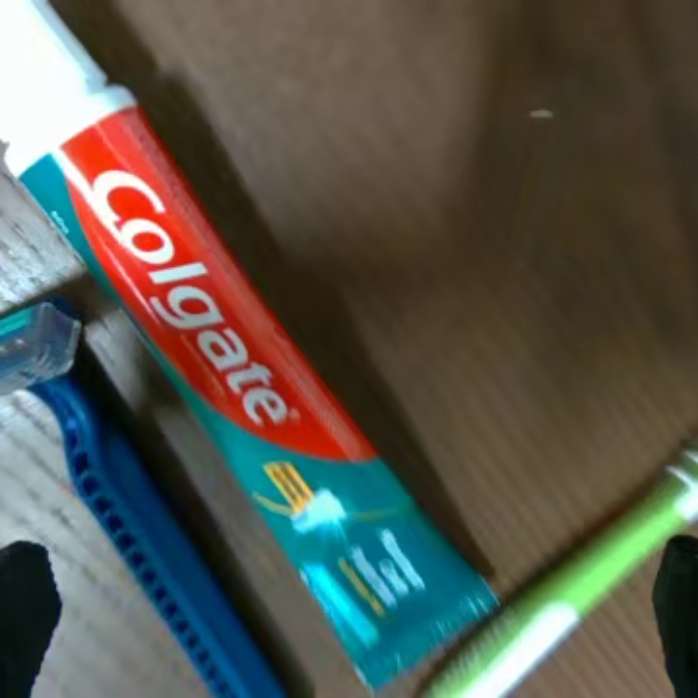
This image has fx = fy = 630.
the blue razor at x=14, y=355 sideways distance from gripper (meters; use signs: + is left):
0.052
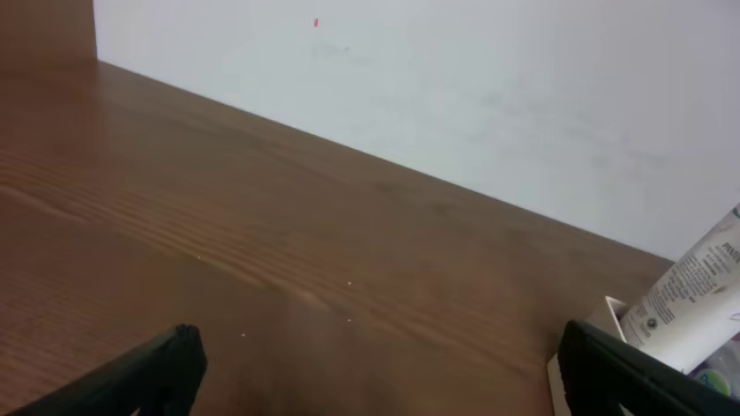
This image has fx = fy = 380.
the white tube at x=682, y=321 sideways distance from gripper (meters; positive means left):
-0.193
